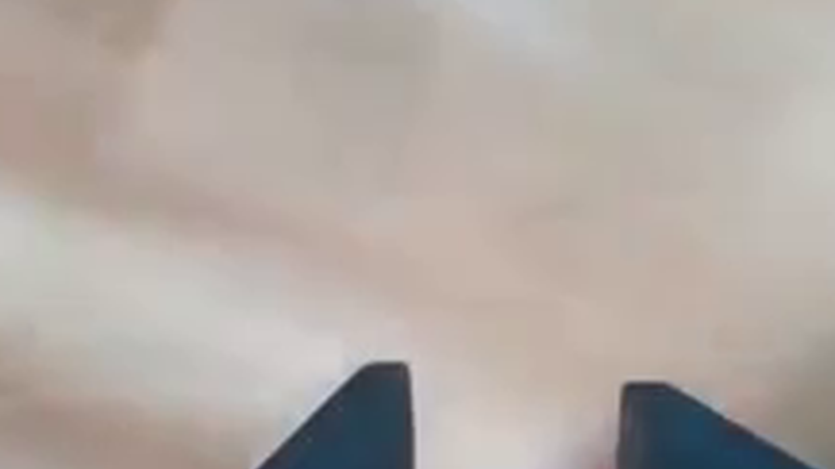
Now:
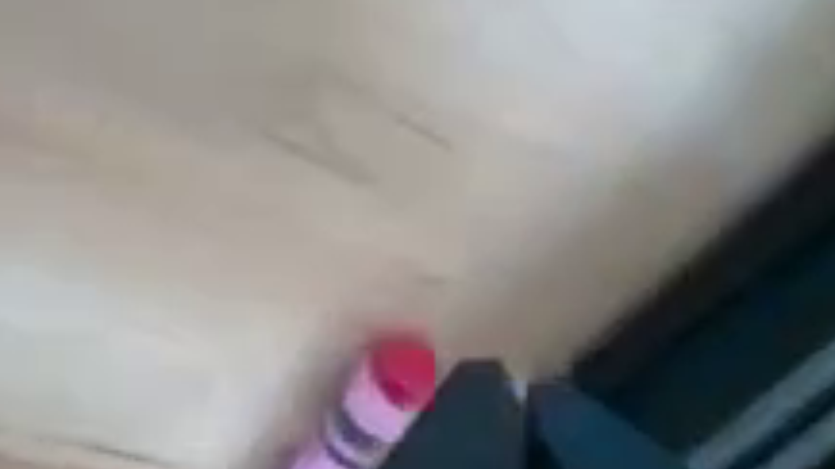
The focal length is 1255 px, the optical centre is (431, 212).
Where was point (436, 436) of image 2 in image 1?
on the gripper
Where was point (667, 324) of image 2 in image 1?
out of view
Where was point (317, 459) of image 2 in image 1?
out of view
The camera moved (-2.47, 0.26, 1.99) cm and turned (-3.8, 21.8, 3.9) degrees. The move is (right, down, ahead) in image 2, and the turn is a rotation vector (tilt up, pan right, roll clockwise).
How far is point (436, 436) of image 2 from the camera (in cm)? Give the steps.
Same point in image 1: it moves with the camera, so can't triangulate
Estimated depth ≈ 8.9 cm
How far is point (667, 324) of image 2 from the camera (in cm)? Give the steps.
Same point in image 1: out of view, so can't triangulate
Estimated depth ≈ 14.4 cm
